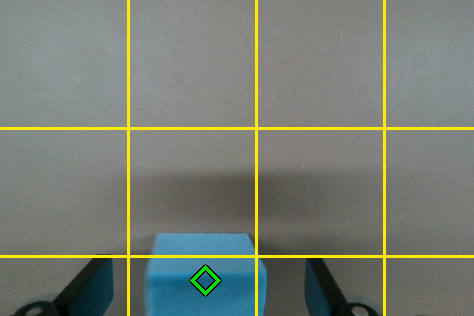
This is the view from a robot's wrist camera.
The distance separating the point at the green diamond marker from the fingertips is 2.1 centimeters.
